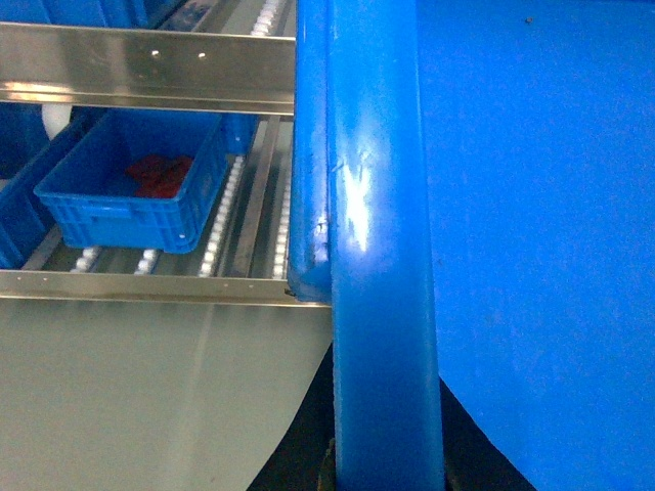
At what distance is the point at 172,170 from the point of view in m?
1.217

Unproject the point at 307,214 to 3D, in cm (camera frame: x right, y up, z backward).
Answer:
(-0.6, 0.8, -7.9)

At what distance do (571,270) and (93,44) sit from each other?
21.49 inches

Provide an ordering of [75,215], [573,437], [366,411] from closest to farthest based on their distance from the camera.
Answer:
1. [366,411]
2. [573,437]
3. [75,215]

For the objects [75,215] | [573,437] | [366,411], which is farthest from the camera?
[75,215]

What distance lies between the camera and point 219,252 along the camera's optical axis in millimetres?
1058

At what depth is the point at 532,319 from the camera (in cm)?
22.0

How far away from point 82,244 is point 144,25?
646mm

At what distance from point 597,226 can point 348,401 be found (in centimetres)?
22.9

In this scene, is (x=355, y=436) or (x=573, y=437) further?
(x=573, y=437)

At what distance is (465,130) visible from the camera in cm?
23.8

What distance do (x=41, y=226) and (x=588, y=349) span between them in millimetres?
1182

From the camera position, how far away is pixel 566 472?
20.6 cm

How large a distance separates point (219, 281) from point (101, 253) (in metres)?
0.336

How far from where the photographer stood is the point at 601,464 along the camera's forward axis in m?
0.205

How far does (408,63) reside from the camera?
0.074 m

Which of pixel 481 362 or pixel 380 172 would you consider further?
pixel 481 362

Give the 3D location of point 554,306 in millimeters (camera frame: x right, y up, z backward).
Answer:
(117, -28, -222)

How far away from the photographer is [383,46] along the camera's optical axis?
7.3 cm

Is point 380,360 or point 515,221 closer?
point 380,360

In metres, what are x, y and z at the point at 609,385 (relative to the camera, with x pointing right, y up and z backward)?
(0.143, -0.069, -0.215)

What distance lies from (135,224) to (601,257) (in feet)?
3.137

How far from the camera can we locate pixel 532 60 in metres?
0.248
